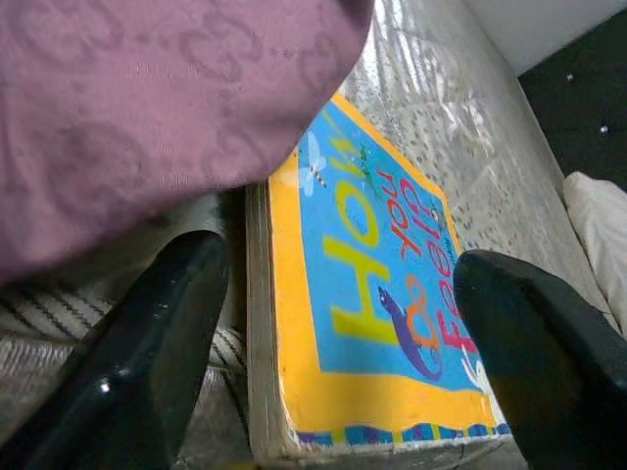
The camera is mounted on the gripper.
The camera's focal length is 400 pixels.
point x=68, y=237/point x=602, y=228 farther from lens	Point x=602, y=228
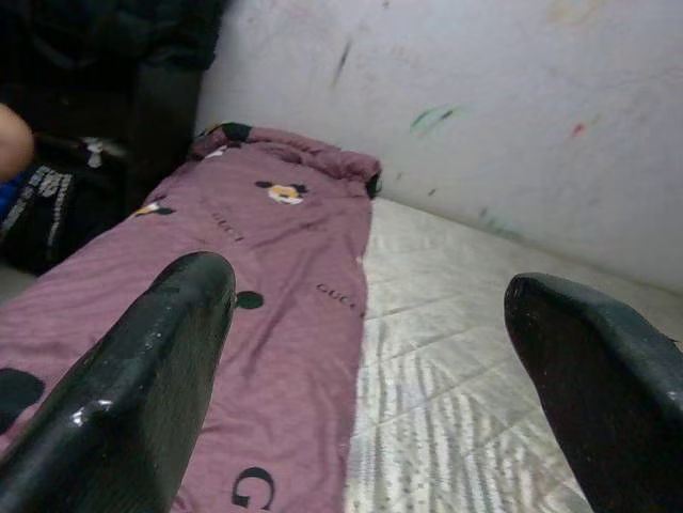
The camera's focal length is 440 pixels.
point x=315, y=448/point x=343, y=292 farther from lens	Point x=343, y=292
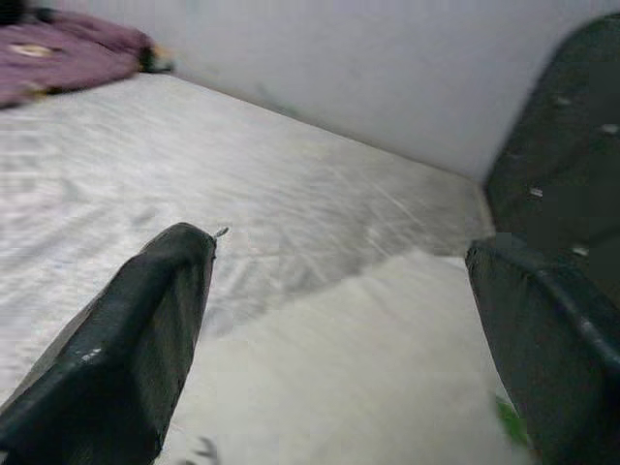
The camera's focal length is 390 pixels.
point x=246, y=233/point x=308, y=342 farther from lens	Point x=246, y=233
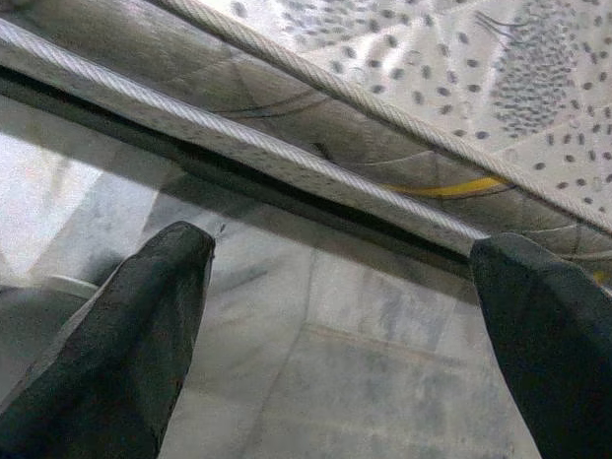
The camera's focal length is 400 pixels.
point x=185, y=116/point x=42, y=232 farther from lens	Point x=42, y=232
